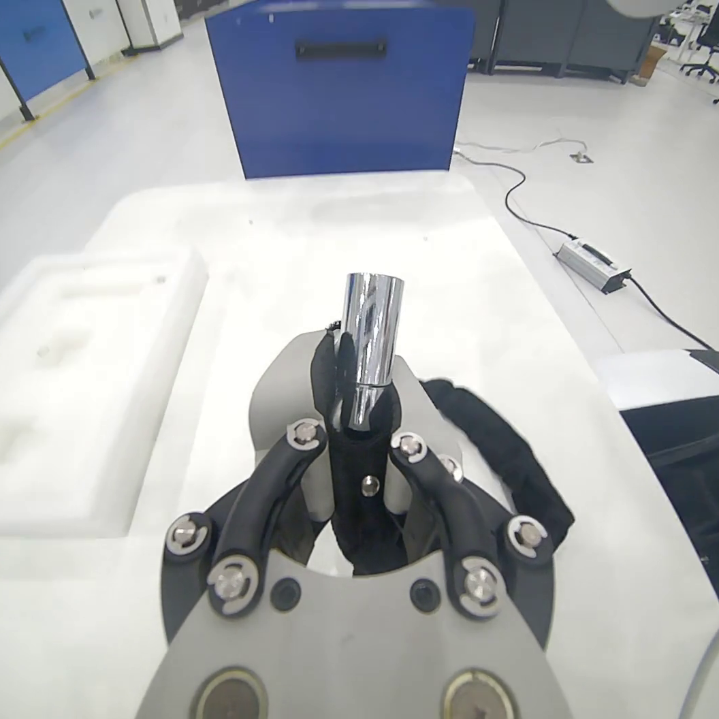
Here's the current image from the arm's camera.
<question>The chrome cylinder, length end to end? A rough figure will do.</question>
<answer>5 centimetres</answer>
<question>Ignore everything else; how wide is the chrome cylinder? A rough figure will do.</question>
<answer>2 centimetres</answer>
